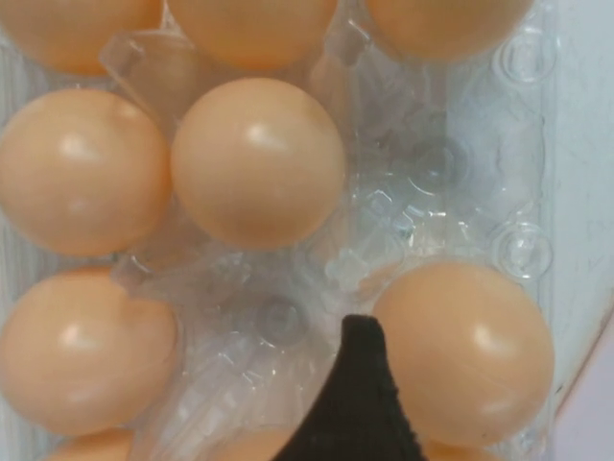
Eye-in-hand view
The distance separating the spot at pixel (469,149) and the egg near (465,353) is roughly 72 millimeters.
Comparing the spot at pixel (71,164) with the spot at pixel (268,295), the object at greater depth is the spot at pixel (268,295).
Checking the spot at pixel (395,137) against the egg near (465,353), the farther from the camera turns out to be the spot at pixel (395,137).
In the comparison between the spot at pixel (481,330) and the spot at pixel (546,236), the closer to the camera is the spot at pixel (481,330).
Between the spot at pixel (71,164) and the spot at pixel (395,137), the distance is 89 millimeters.
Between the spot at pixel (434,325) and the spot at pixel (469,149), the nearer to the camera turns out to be the spot at pixel (434,325).
